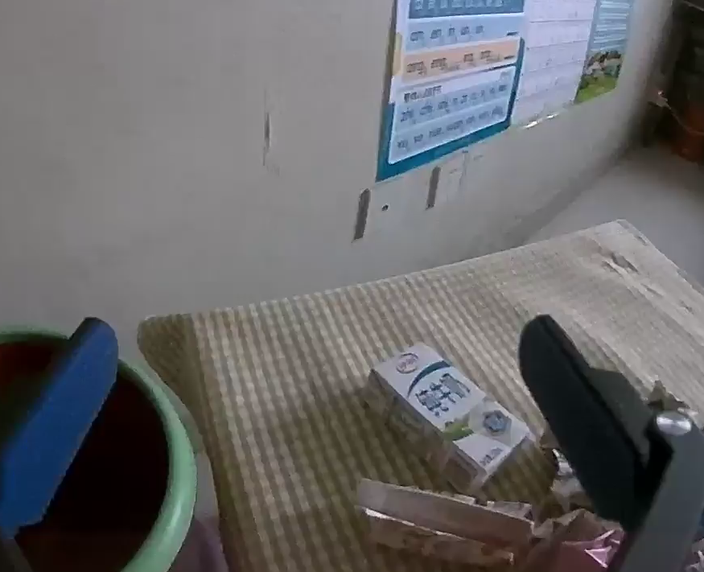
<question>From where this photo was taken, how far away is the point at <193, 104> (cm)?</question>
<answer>approx. 45.1 cm</answer>
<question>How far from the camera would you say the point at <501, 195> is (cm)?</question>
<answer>approx. 109.3 cm</answer>
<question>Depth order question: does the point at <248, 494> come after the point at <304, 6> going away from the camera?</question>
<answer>no</answer>
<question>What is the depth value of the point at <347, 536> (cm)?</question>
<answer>approx. 28.5 cm</answer>
